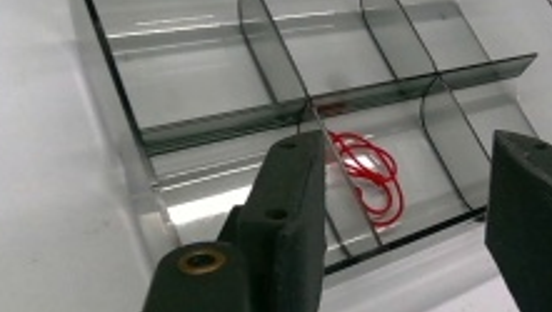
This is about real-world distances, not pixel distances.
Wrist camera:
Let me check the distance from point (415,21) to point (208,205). Best guess: 14.0 centimetres.
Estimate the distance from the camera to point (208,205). Roughly 18.3 centimetres.
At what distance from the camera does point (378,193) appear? I'd estimate 20.2 centimetres.
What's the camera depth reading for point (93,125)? Maybe 19.1 centimetres.
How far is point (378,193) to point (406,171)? Just about 1.7 centimetres.
